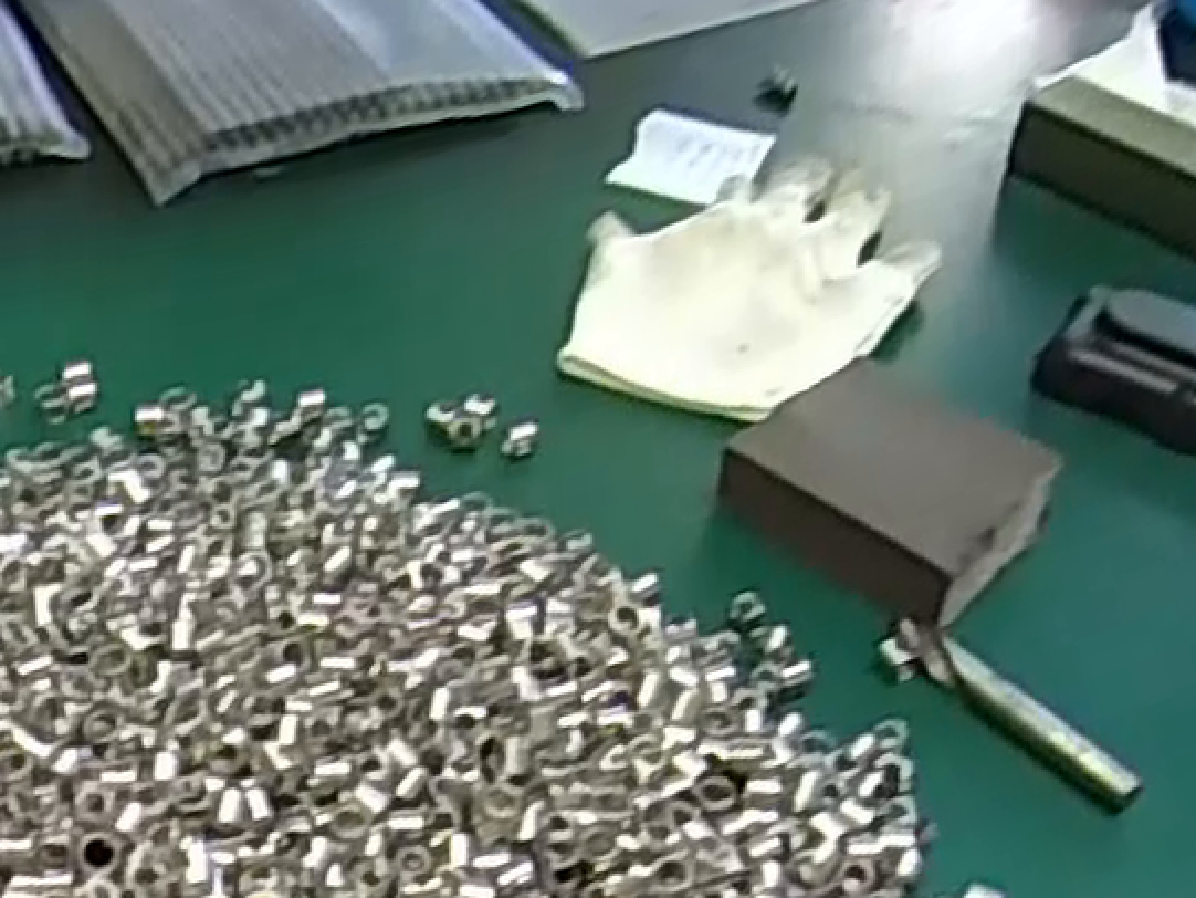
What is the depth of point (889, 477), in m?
0.49
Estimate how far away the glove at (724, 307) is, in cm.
59.6
